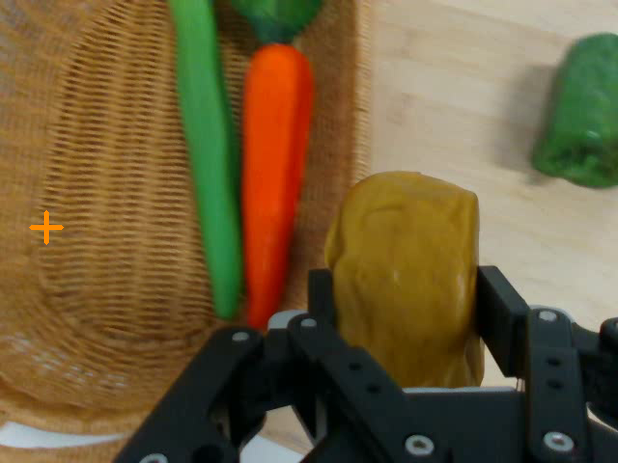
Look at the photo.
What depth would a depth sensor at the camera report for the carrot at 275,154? 34.2 centimeters.
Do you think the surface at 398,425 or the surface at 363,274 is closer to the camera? The surface at 398,425.
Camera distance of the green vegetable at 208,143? 34.9 centimeters.
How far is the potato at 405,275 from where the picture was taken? 16.9 centimeters.
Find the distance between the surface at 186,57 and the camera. 36.6 centimeters.
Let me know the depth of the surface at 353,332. 17.1 centimeters.
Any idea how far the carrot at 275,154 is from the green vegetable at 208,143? 4.2 centimeters.
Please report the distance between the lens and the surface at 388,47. 41.0 centimeters.
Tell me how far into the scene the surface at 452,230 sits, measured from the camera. 17.4 centimeters.
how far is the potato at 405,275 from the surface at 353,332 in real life 2.2 centimeters.
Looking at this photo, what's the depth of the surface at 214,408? 11.5 centimeters.
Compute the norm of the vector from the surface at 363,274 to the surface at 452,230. 3.0 centimeters.
